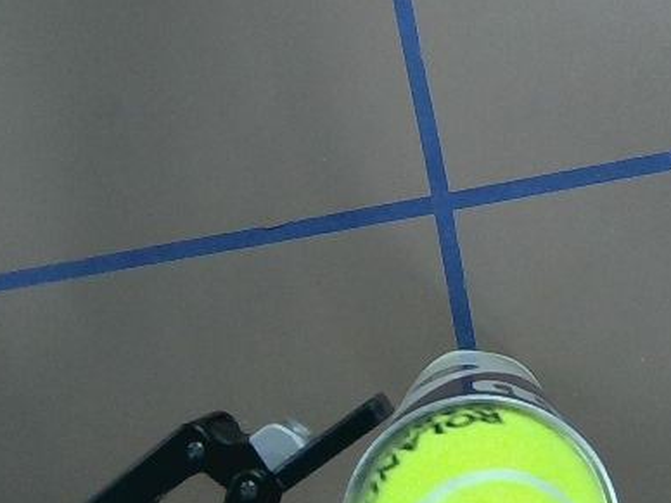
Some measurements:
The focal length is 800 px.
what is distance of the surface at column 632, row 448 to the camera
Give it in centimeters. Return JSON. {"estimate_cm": 40.6}
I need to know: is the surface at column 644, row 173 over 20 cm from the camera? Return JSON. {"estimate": true}
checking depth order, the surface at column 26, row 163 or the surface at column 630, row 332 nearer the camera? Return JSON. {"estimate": "surface at column 630, row 332"}
